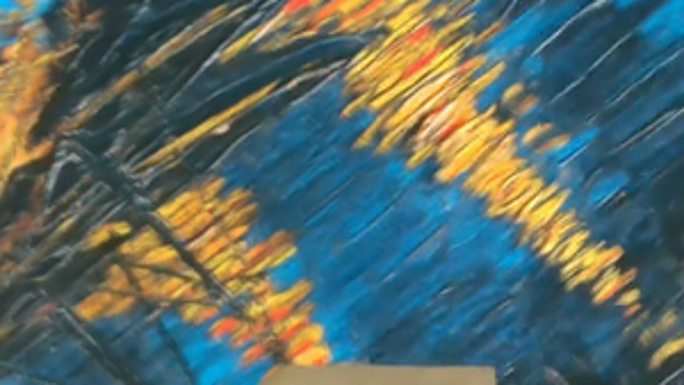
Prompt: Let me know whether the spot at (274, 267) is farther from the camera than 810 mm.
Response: No

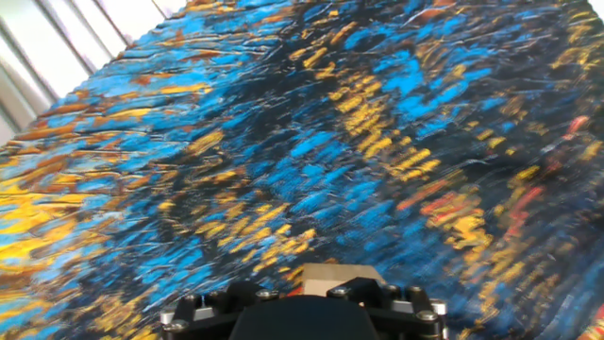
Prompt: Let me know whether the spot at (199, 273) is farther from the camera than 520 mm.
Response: No

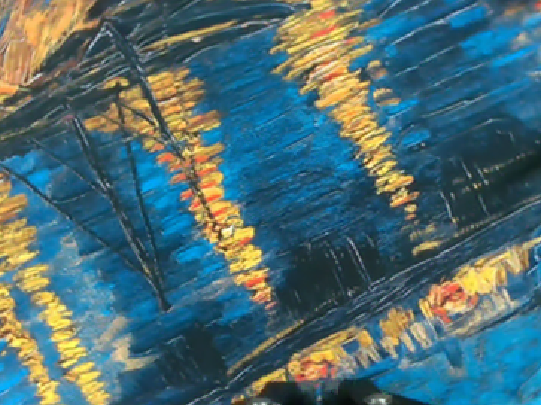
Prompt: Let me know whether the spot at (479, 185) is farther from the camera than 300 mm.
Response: Yes

